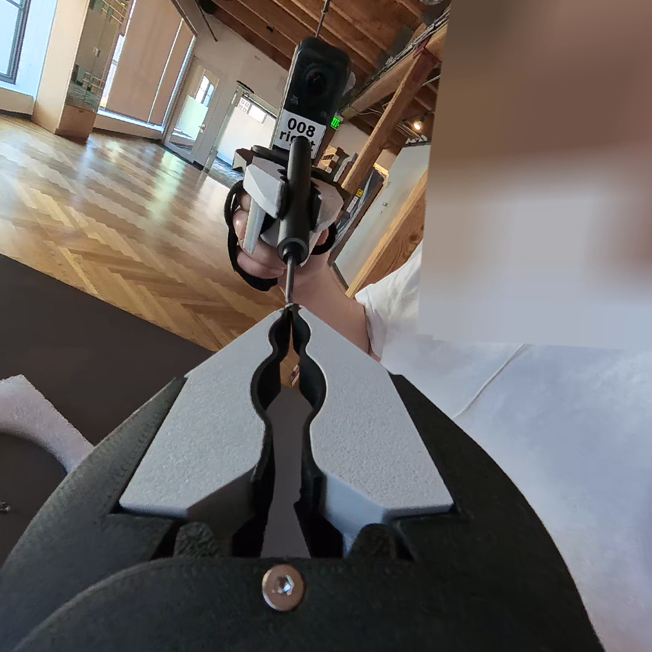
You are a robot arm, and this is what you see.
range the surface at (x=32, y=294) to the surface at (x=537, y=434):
42.6 cm
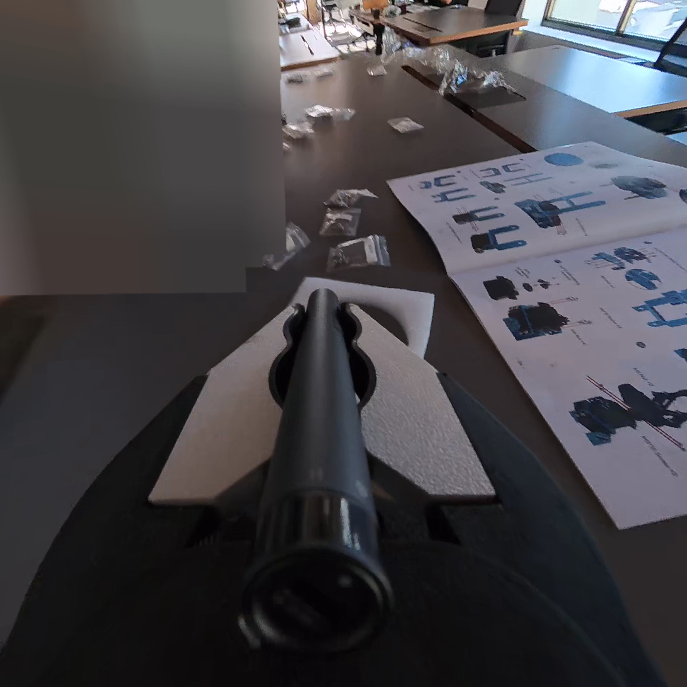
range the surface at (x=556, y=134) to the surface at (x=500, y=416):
48.3 cm
